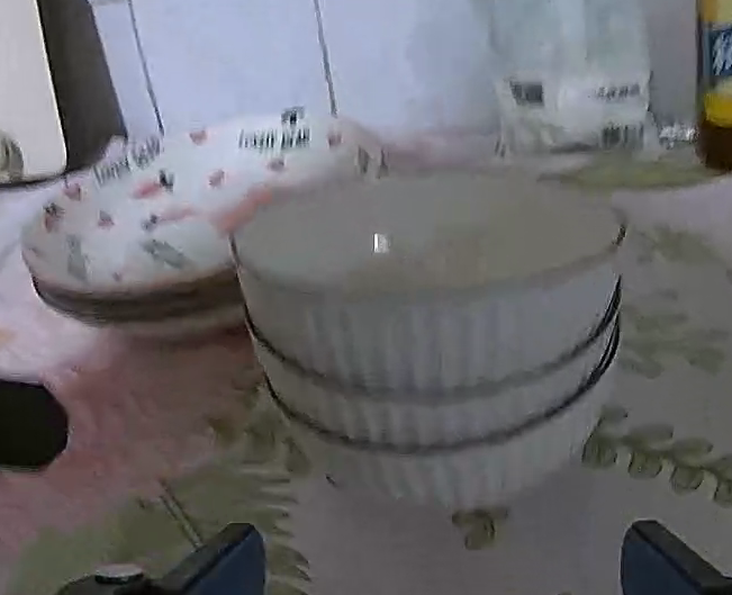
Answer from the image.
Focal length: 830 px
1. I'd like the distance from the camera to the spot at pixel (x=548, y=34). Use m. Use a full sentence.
The estimated depth of the spot at pixel (x=548, y=34) from the camera is 0.463 m.
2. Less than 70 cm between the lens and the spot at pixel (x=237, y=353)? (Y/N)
Y.
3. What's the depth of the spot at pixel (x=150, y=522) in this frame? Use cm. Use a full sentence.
The distance from the camera to the spot at pixel (x=150, y=522) is 29.7 cm.
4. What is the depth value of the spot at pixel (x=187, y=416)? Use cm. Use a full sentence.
The spot at pixel (x=187, y=416) appears at a camera distance of 34.8 cm.
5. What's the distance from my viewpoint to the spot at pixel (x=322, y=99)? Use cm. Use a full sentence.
Relative to the camera, the spot at pixel (x=322, y=99) sits at a depth of 58.1 cm.
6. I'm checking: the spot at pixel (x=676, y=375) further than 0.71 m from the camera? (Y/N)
N.
